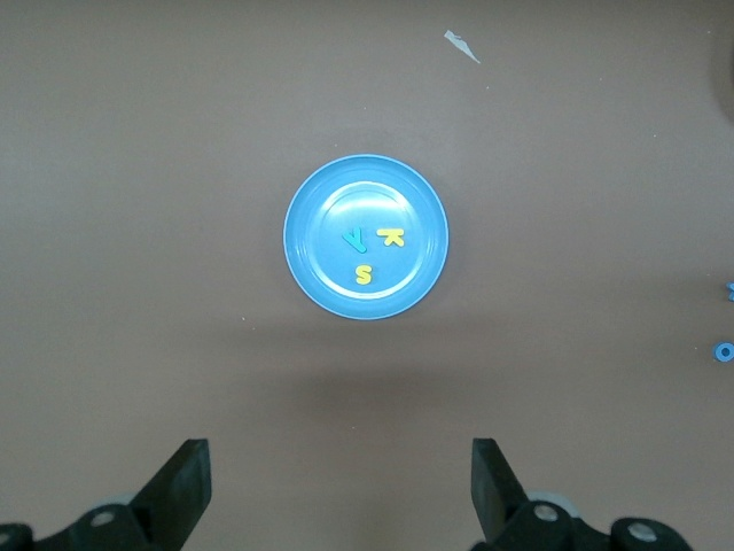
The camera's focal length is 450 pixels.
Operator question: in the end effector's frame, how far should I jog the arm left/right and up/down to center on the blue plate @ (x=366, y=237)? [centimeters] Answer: 0.4 centimeters to the right, then 8.2 centimeters up
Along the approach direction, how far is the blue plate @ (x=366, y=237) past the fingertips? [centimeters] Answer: 39.3 centimeters
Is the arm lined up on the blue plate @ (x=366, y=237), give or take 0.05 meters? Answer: no
